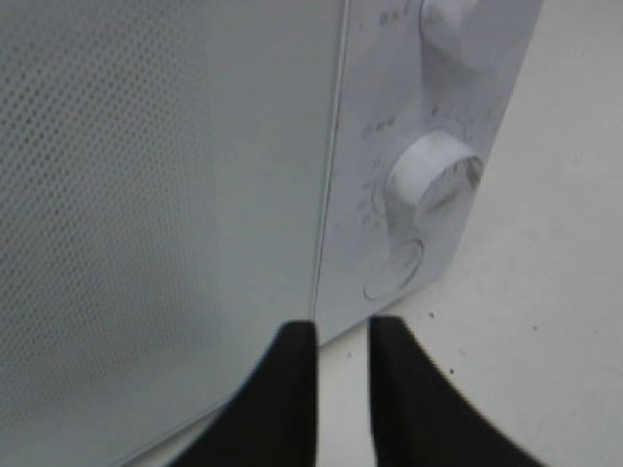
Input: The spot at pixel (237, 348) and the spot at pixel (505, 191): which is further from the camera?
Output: spot at pixel (505, 191)
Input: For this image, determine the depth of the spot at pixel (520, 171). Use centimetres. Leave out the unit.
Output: 42.9
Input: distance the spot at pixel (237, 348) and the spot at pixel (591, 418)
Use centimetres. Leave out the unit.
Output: 16.7
